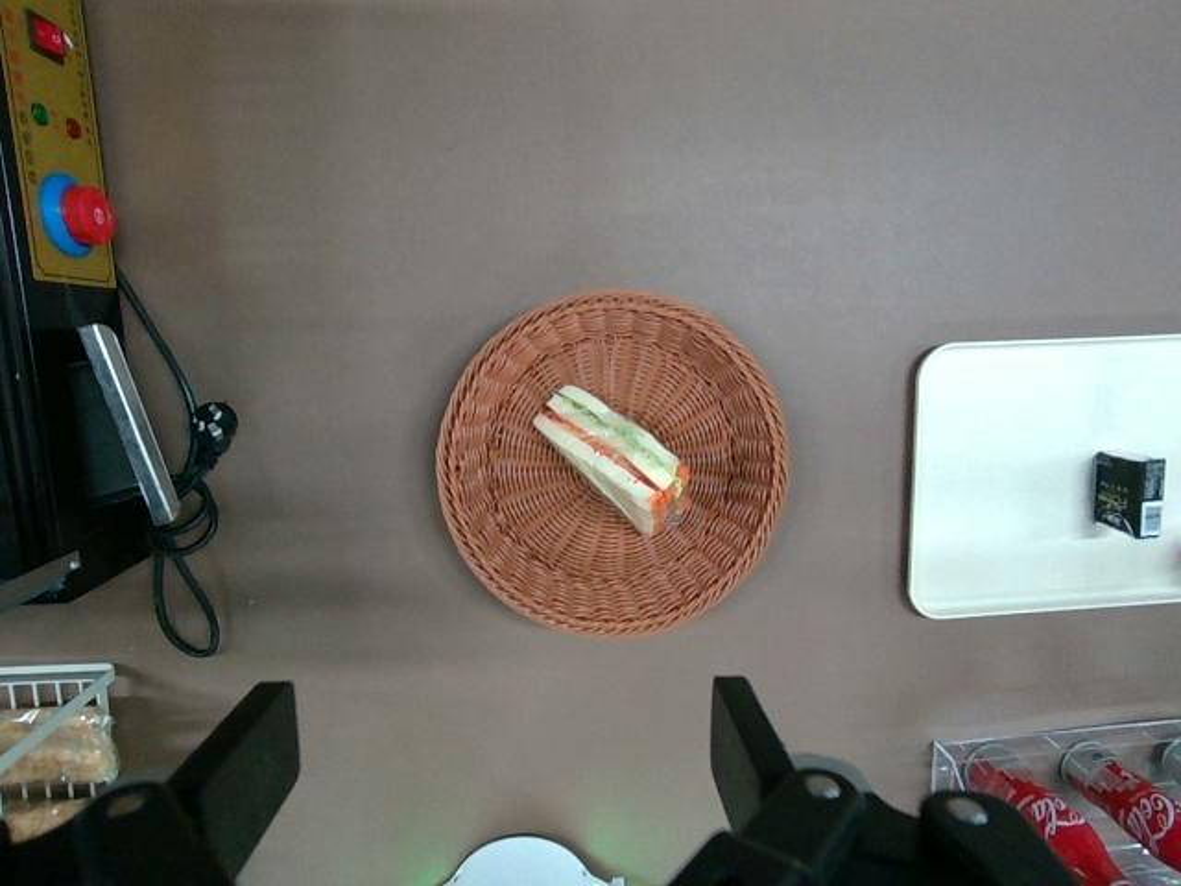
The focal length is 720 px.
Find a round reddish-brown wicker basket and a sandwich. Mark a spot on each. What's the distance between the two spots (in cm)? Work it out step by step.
Round reddish-brown wicker basket: pixel (543, 539), depth ≈ 64.1 cm
Sandwich: pixel (624, 462), depth ≈ 54.3 cm
Difference in the image plane ≈ 9.8 cm
Depth difference = 64.1 − 54.3 = 9.8 cm
Total distance = √(difference in the image plane² + depth difference²) = √(9.8² + 9.8²) = 13.9 cm
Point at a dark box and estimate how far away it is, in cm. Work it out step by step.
Position in the image: (1130, 480)
Opposite edges: (1129, 454), (1129, 534)
Size in pixels = 534 − 454 = 80 px
True size ≈ 7.3 cm
Distance = focal length × true size ÷ size in pixels = 720 × 7.3 ÷ 80 = 65.7 cm
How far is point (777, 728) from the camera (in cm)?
70.9
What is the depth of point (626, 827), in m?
0.714
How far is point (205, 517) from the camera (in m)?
0.627
